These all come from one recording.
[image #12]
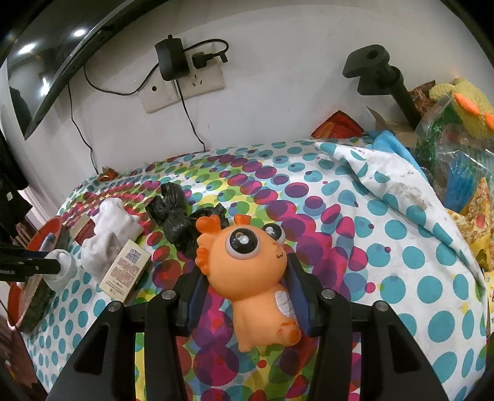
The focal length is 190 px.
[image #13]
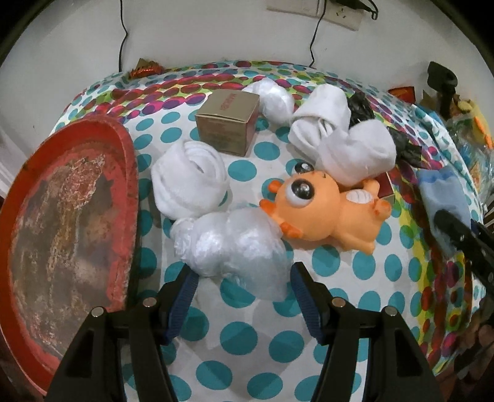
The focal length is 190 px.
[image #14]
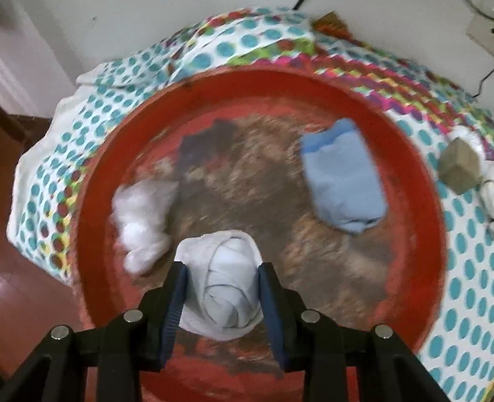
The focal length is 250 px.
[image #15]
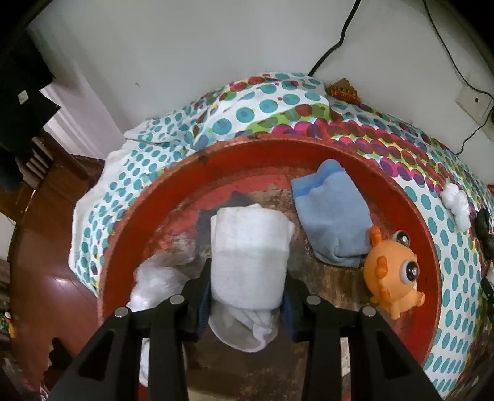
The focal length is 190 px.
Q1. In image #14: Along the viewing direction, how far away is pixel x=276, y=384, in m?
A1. 0.159

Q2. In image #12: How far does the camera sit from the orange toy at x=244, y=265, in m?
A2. 0.087

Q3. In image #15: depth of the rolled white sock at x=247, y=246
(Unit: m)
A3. 0.085

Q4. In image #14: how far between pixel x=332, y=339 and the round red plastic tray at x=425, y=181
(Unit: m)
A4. 0.202

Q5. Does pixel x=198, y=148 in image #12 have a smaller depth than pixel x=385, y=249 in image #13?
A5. No

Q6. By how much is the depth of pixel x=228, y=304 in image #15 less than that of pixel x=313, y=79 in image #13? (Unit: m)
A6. 0.159

